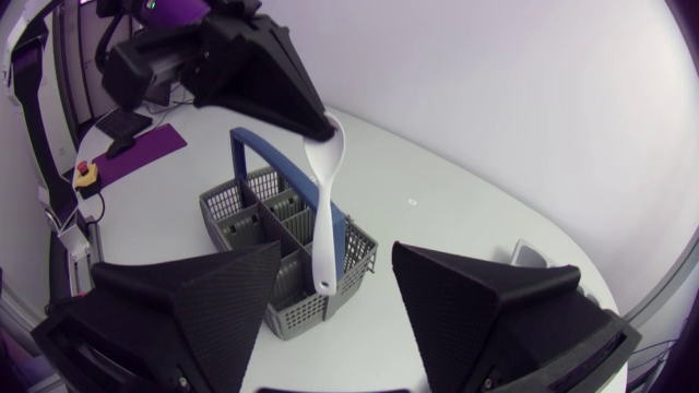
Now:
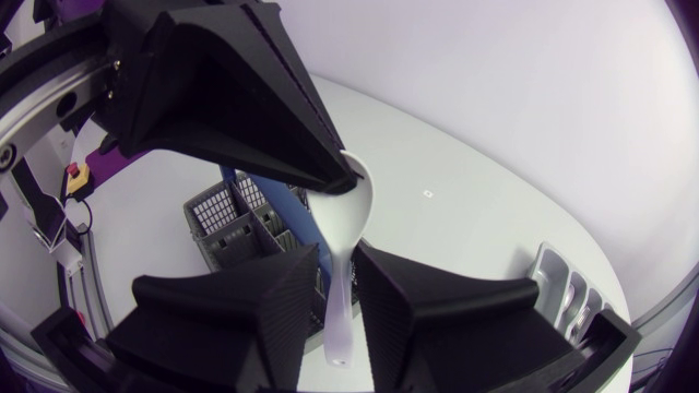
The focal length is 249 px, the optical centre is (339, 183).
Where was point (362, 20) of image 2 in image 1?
[356, 48]
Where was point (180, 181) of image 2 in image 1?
[189, 185]
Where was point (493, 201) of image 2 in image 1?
[473, 208]
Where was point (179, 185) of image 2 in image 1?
[188, 187]
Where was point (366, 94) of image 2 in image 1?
[359, 117]
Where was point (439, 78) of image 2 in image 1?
[425, 101]
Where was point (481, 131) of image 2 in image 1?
[463, 148]
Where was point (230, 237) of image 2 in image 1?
[240, 224]
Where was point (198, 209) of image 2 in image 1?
[211, 201]
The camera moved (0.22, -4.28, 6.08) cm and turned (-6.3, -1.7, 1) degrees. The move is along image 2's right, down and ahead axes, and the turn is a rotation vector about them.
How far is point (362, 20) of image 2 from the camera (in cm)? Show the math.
In image 1: (356, 48)
Lens distortion: too large to triangulate
Depth by eye ≈ 65.0 cm
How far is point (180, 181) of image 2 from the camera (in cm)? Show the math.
In image 1: (189, 185)
Lens distortion: too large to triangulate
Depth by eye ≈ 45.8 cm
